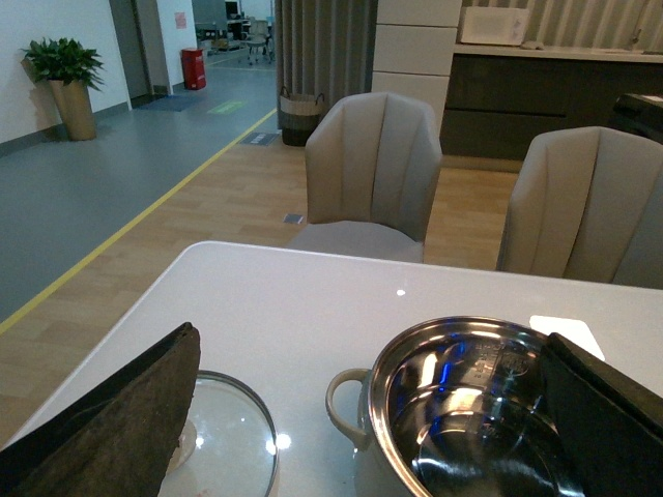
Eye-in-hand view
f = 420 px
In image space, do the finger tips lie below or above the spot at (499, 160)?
The finger tips appear below the spot at (499, 160) in the picture.
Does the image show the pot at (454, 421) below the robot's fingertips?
Yes.
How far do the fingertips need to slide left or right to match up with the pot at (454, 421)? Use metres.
Close to 0.123 m to the right.
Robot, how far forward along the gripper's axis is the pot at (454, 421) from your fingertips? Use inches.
Still 8.3 in.
